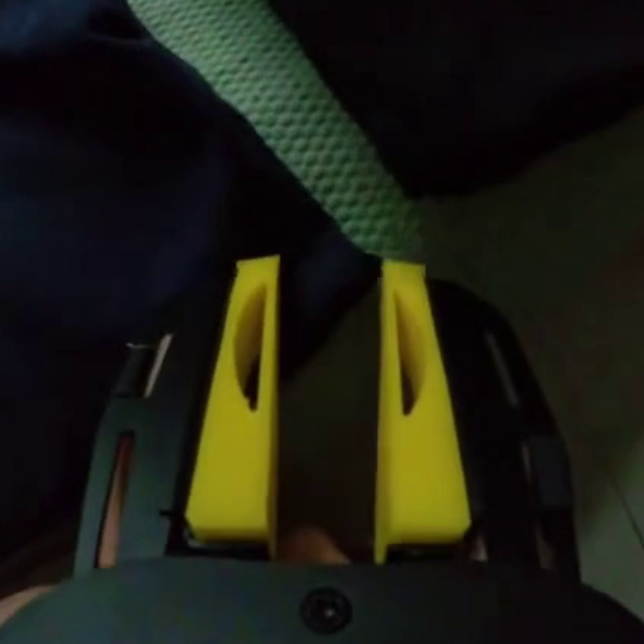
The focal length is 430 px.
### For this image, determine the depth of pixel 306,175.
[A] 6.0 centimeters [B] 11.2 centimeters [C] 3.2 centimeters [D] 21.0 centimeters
D

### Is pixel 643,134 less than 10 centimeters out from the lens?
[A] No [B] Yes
A

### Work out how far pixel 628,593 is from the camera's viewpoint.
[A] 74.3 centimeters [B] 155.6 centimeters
A

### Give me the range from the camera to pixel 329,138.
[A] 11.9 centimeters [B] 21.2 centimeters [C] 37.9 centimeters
B

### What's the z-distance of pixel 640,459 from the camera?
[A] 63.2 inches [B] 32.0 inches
B

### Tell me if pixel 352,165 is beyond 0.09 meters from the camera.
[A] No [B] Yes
B

